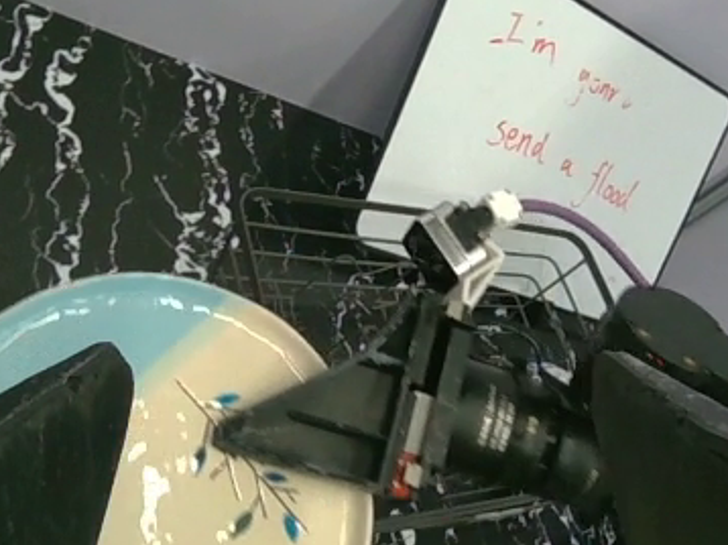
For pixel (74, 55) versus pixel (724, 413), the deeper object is pixel (74, 55).
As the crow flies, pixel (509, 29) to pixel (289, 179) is 25 cm.
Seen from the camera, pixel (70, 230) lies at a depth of 60 cm.
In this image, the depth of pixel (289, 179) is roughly 77 cm.
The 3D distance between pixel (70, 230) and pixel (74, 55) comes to 19 cm.
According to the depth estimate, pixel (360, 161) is 85 cm from the camera.
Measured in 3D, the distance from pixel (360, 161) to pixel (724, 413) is 75 cm.
